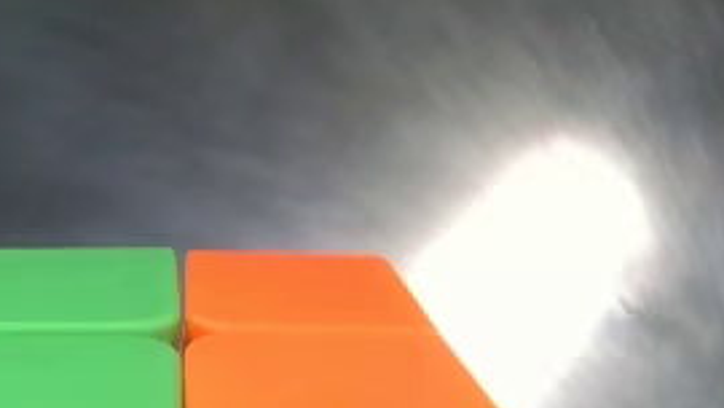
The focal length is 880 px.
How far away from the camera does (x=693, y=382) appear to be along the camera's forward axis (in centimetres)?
28.5

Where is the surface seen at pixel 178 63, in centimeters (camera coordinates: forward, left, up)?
(25.5, 5.4, 4.2)

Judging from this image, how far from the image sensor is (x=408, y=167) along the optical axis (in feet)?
0.88

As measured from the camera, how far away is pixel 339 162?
264 mm

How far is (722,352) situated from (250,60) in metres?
0.16

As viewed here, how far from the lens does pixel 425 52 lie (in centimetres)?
26.3

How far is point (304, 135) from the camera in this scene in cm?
26.2

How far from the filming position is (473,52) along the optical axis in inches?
10.44

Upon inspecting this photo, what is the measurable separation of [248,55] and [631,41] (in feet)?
0.36

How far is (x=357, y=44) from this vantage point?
0.855 feet

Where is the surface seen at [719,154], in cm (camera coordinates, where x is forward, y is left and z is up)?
(27.8, -10.1, 1.5)

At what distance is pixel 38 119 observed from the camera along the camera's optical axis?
0.824ft

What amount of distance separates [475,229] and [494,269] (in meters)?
0.01

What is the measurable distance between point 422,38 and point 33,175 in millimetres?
123

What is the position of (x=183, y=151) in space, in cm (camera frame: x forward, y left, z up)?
(25.8, 5.3, 1.6)

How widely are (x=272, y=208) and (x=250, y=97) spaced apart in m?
0.03

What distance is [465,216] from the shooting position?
271 mm
